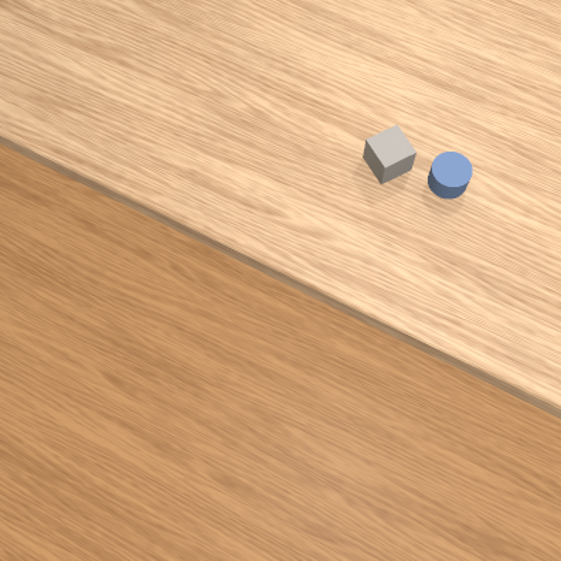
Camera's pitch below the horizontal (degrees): 70
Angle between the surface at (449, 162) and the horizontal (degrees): 0
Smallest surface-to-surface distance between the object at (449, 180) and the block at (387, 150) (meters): 0.018
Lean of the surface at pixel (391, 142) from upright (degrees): 90
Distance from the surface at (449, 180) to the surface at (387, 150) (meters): 0.070
